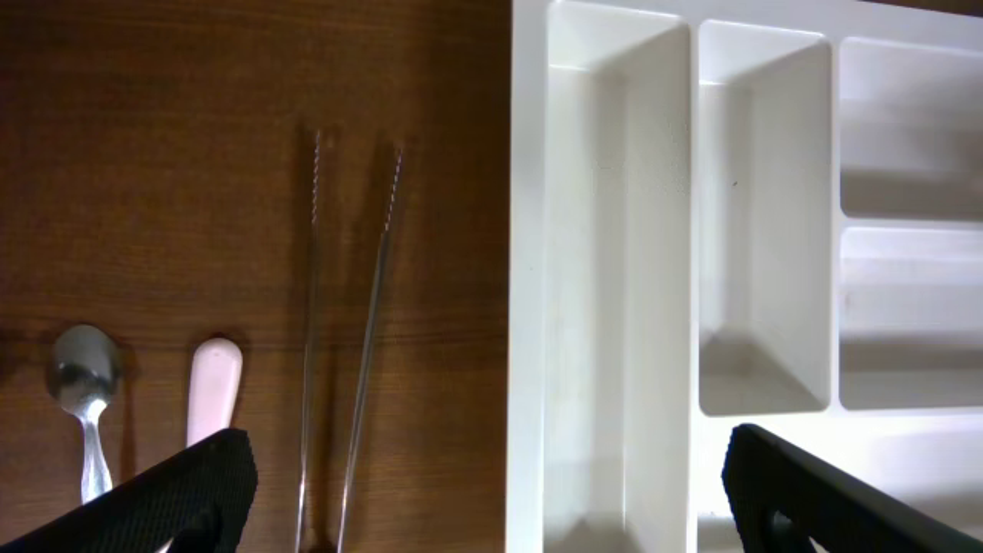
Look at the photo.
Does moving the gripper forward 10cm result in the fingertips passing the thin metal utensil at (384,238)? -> Nope.
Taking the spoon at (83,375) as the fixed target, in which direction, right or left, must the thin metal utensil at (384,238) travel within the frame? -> Left.
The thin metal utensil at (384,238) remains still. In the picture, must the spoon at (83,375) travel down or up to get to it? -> Up.
